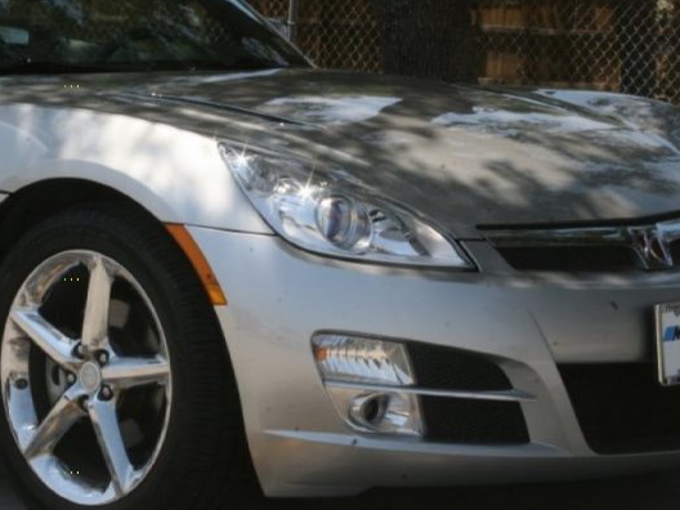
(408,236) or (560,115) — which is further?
(560,115)

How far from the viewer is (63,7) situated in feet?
33.5

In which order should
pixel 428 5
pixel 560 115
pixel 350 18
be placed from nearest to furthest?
pixel 560 115 → pixel 428 5 → pixel 350 18

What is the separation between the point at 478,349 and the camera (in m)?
7.38

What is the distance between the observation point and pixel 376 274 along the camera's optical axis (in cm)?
741

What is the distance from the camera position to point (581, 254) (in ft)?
25.7

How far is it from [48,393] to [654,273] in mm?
1694

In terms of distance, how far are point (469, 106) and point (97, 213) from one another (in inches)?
61.7

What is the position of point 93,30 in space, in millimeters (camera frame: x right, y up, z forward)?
(-806, 734, 10198)

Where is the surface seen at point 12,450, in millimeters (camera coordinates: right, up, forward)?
(-879, -523, 8384)

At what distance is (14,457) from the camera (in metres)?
8.38

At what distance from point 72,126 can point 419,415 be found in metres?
1.38

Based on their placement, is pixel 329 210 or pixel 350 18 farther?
pixel 350 18

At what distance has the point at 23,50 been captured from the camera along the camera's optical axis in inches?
388

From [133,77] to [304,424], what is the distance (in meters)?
2.28

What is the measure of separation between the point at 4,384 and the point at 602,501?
1.78 m

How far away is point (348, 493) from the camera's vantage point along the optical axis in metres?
7.65

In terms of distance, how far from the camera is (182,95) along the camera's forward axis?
28.9ft

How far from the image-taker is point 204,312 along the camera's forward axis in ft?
25.0

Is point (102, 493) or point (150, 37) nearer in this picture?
point (102, 493)

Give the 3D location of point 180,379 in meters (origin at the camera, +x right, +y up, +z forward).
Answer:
(-0.39, -0.30, 7.65)

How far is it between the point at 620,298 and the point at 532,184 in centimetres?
51

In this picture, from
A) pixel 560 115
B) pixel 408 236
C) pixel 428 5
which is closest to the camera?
pixel 408 236
